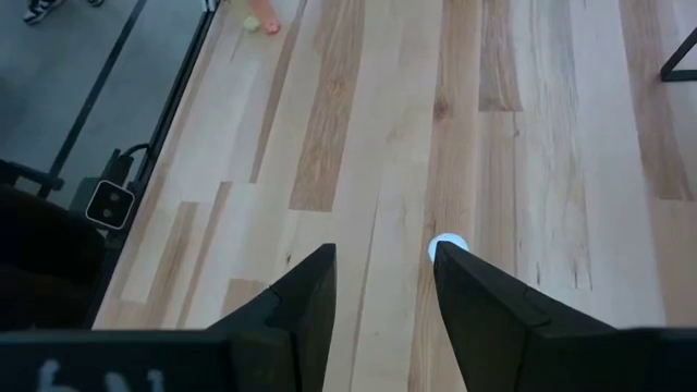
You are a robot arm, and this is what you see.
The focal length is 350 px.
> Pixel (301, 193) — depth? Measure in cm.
35.8 centimeters
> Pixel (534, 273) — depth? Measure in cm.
27.8 centimeters
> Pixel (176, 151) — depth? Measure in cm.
42.0 centimeters
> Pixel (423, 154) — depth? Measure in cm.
34.2 centimeters
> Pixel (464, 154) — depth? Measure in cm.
33.2 centimeters
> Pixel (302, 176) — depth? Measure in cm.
36.5 centimeters
